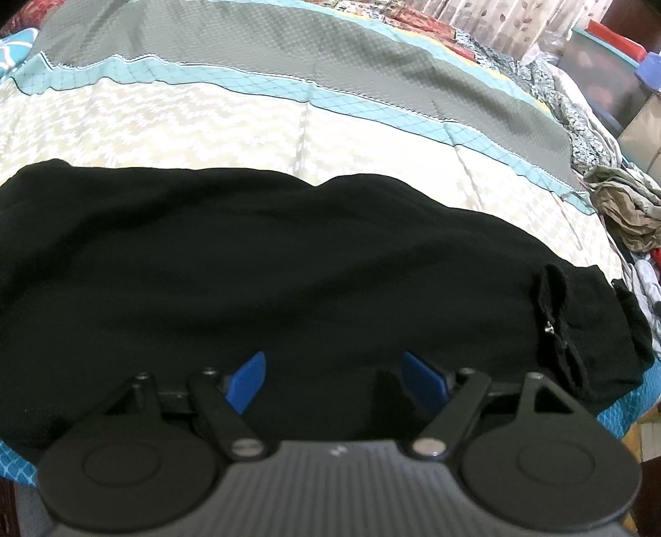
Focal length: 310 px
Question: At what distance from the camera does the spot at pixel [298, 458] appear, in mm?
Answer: 57 mm

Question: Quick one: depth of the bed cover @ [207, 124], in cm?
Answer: 26.9 cm

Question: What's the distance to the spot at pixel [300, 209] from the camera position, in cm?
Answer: 21.5 cm

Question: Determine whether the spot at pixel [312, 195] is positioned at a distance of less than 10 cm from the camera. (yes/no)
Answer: no

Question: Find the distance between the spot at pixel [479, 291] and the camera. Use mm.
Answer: 230 mm

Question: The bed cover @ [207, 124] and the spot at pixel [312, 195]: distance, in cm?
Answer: 16.0 cm

